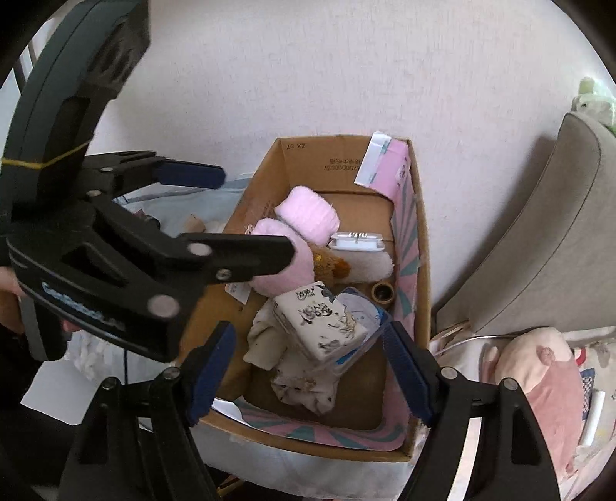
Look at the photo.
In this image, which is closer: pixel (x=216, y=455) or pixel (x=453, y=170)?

Pixel (x=216, y=455)

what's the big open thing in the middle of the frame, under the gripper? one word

box

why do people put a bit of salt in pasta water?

It seasons the pasta while it cooks.

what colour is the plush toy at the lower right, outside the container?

It's pink.

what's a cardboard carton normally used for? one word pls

storage

